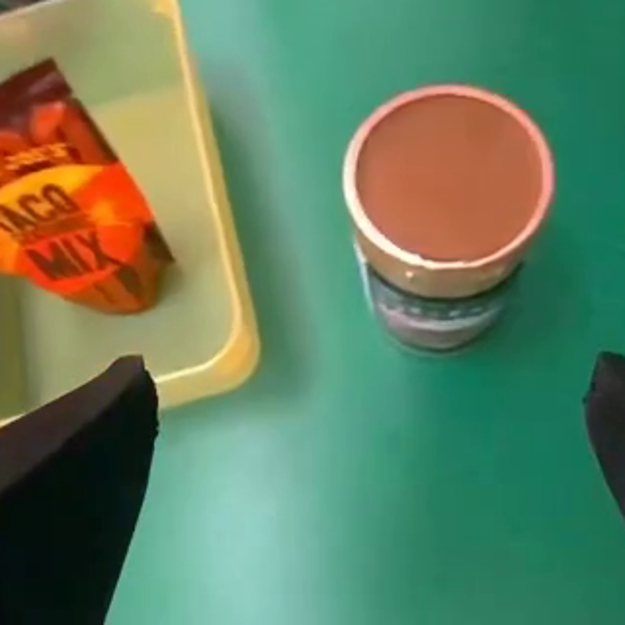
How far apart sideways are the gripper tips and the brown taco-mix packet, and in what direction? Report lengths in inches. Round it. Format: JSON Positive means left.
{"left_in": 5}
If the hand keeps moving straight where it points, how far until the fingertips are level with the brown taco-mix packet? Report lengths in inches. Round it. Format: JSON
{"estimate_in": 5}
